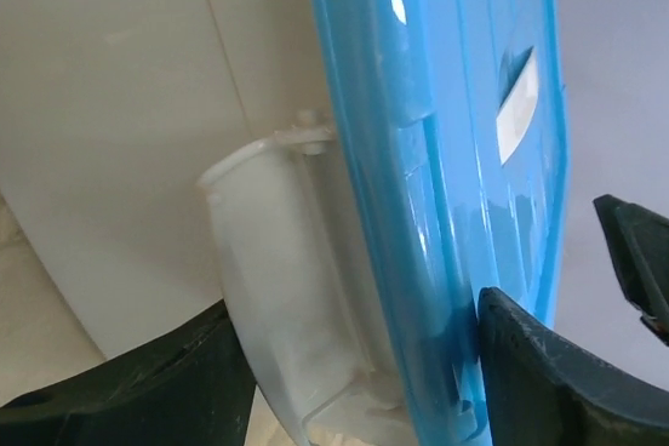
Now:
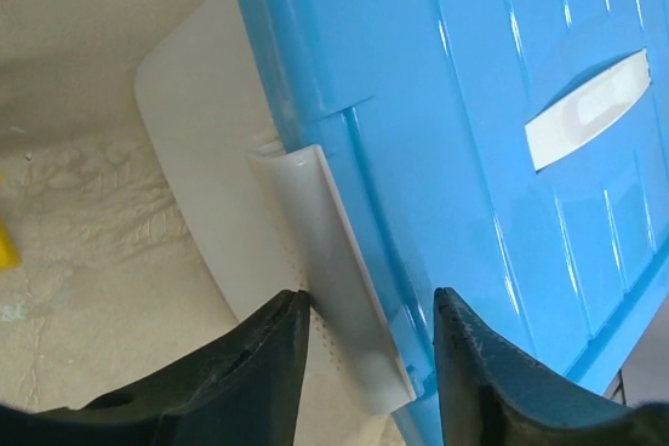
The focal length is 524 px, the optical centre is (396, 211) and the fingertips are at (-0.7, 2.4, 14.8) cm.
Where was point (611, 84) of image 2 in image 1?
[526, 78]
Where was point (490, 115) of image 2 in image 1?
[480, 110]
